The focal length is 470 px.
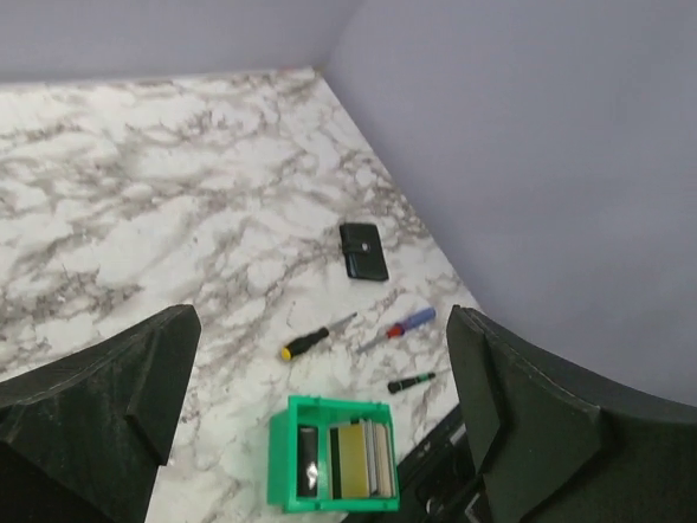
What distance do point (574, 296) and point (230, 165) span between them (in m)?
0.633

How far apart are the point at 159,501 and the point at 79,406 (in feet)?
1.593

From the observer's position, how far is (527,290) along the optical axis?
0.873 metres

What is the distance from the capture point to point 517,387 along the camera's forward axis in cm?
9.3

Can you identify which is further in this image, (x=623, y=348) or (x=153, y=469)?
(x=623, y=348)

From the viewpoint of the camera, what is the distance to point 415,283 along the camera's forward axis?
855 mm

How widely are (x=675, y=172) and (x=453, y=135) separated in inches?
14.13

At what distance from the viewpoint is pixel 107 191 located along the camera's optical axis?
61.4 cm

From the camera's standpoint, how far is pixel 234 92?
0.833 m

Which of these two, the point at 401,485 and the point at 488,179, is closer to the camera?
the point at 401,485

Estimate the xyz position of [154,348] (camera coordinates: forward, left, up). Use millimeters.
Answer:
(113, 48, -21)

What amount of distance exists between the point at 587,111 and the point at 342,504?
655 mm

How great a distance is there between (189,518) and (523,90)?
77.4cm

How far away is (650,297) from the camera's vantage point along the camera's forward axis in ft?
2.406

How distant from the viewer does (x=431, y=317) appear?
812 millimetres

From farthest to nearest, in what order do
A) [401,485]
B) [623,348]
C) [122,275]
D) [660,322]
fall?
[623,348] → [660,322] → [401,485] → [122,275]

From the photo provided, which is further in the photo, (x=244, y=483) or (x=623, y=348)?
(x=623, y=348)

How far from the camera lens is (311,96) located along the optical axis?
3.114ft

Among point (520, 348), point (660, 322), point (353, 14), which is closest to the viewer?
point (520, 348)

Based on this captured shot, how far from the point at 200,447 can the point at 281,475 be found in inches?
3.89

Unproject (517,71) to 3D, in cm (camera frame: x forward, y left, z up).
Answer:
(76.2, -27.9, 31.3)

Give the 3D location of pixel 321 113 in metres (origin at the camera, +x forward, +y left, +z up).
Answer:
(0.941, 0.056, 0.302)

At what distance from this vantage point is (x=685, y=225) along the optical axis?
2.196ft
